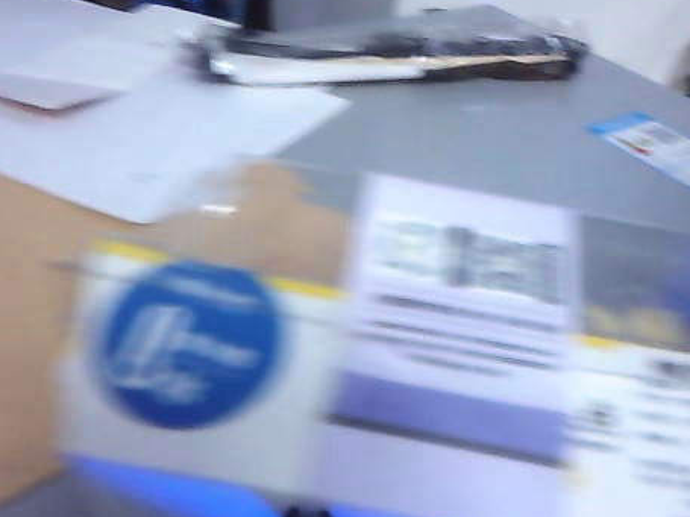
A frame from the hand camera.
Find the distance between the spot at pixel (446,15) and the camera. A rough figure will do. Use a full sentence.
The distance from the camera to the spot at pixel (446,15) is 17 inches.
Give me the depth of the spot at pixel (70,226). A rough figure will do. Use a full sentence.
The estimated depth of the spot at pixel (70,226) from the camera is 9 inches.
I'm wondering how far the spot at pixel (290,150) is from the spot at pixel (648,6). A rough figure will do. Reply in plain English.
Straight-line distance, the spot at pixel (648,6) to the spot at pixel (290,150): 27 inches.
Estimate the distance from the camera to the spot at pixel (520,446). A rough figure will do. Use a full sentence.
The camera is separated from the spot at pixel (520,446) by 4 inches.
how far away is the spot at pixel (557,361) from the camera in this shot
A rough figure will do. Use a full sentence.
From the lens, the spot at pixel (557,361) is about 5 inches away.
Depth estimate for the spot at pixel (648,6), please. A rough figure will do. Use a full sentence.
The photo places the spot at pixel (648,6) at a depth of 32 inches.
